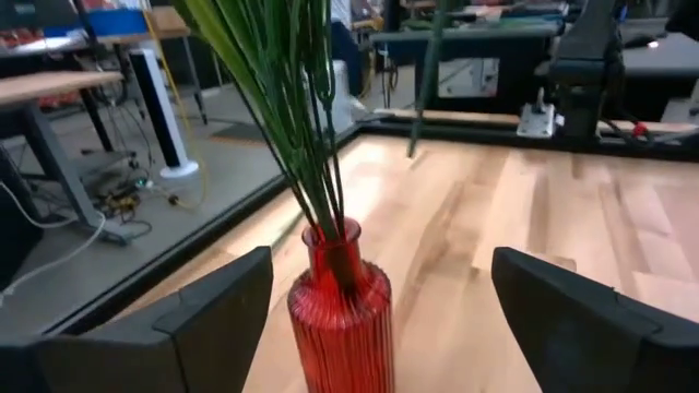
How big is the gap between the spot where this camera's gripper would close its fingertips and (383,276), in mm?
92

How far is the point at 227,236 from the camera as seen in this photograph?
418mm

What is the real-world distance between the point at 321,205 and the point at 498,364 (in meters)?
0.181

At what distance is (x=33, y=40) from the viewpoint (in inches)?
96.05

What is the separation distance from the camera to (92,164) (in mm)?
2801

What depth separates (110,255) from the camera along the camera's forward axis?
189.0 centimetres

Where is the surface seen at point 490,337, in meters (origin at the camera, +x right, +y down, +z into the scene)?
(0.104, 0.104, 0.264)

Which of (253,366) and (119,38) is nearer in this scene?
(253,366)

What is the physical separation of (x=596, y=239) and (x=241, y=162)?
2.816 meters

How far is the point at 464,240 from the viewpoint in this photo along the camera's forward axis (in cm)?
37.1

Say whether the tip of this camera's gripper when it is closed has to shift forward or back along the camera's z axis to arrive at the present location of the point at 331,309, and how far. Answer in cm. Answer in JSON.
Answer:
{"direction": "forward", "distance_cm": 6.6}

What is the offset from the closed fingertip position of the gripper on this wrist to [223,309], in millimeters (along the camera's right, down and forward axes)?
(-37, 4, -36)

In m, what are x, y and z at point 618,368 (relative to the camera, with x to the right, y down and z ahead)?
(0.047, 0.030, 0.062)

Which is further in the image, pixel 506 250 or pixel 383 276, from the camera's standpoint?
pixel 383 276

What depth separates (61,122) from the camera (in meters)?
3.605

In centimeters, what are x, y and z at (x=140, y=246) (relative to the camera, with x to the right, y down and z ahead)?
(-118.0, 25.9, 195.3)

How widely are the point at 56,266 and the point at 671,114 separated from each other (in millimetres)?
2529

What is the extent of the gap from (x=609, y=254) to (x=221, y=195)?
7.742 ft

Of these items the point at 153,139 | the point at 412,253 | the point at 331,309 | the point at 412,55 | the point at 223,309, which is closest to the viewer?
the point at 223,309

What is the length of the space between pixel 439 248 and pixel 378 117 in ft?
1.351

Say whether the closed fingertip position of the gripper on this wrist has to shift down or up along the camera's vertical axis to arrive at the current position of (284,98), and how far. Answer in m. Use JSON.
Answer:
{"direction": "up", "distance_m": 0.058}

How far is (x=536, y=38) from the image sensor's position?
30.68 inches

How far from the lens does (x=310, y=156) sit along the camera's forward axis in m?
0.149

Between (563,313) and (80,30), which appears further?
(80,30)

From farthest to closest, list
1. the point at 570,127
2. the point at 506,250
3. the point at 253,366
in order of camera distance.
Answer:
the point at 570,127
the point at 253,366
the point at 506,250

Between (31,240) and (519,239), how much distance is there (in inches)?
102.35

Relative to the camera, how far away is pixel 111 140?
322.7 cm
